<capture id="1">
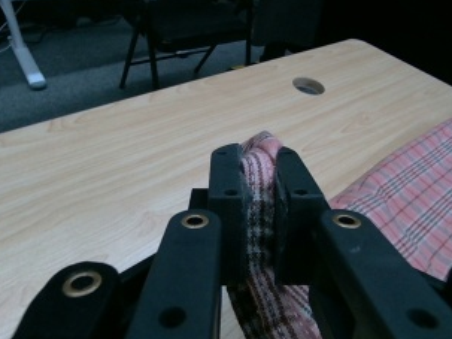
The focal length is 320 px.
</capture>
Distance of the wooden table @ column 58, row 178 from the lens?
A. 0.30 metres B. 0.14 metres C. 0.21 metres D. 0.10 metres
A. 0.30 metres
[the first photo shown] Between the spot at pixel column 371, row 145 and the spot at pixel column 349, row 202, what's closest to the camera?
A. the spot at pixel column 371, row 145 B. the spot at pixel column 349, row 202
B. the spot at pixel column 349, row 202
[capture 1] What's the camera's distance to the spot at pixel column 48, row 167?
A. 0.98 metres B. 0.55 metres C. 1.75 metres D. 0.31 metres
D. 0.31 metres
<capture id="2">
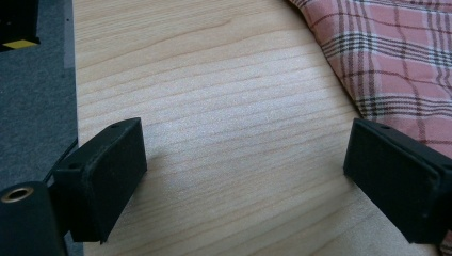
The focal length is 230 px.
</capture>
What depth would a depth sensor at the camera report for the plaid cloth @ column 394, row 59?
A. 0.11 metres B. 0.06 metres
A. 0.11 metres
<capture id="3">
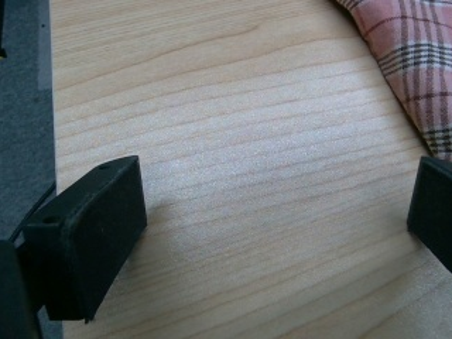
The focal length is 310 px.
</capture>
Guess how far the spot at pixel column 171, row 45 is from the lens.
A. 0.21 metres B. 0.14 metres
B. 0.14 metres
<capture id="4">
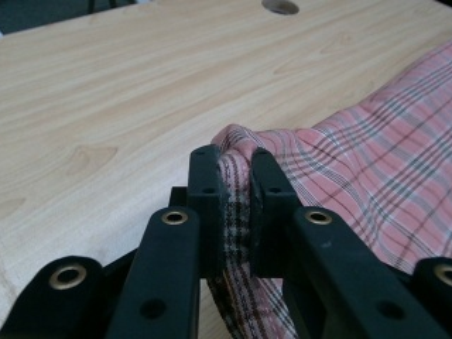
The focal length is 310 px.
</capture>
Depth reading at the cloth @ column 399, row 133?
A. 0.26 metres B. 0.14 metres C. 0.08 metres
A. 0.26 metres
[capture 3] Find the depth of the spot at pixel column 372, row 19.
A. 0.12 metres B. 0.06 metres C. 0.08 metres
A. 0.12 metres
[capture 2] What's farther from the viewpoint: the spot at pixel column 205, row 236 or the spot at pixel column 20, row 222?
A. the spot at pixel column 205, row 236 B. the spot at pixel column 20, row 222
A. the spot at pixel column 205, row 236
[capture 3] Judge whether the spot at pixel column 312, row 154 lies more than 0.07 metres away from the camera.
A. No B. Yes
B. Yes
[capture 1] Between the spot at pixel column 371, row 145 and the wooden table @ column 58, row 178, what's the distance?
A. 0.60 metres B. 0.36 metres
B. 0.36 metres
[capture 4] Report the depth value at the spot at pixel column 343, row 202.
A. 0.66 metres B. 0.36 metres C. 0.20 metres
C. 0.20 metres
